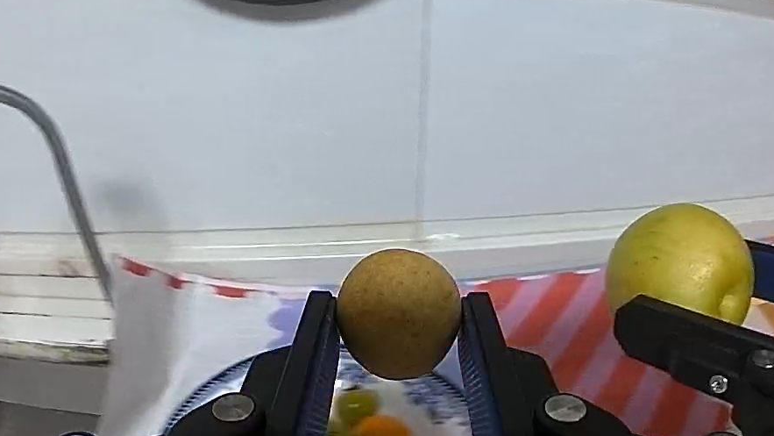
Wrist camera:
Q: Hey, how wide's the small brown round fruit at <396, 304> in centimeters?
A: 2.6
